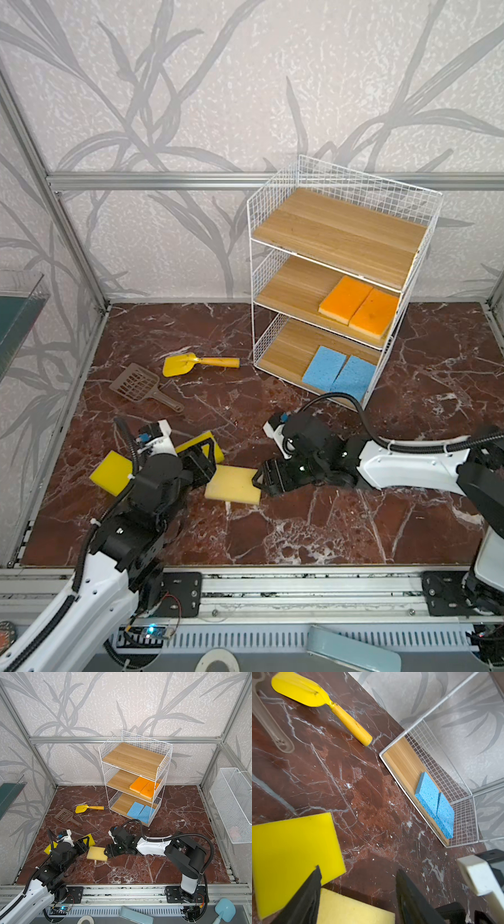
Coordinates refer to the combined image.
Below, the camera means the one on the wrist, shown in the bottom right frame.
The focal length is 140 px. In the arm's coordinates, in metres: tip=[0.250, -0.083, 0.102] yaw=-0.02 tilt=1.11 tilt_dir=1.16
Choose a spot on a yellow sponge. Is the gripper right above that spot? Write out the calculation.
Yellow sponge: at (292, 861)
Spot straight below the gripper: (304, 881)
Gap right in the image ≈ -0.024 m
Gap up in the image ≈ 0.016 m
Image right, in the arm's axes = (cos(yaw), sin(yaw)) = (cos(-0.02), sin(-0.02)) = (1.000, -0.020)
Image up, in the arm's axes = (-sin(yaw), cos(yaw)) = (0.020, 1.000)
Move = gap right · image right + gap up · image up = -0.024 · (1.000, -0.020) + 0.016 · (0.020, 1.000) = (-0.024, 0.016) m
Target = tip + move = (0.250, -0.083) + (-0.024, 0.016) = (0.226, -0.067) m
Length of the move = √((-0.024)² + 0.016²) = 0.029 m
Lined up (within 0.02 m)? 0.029 ≥ 0.02, so no
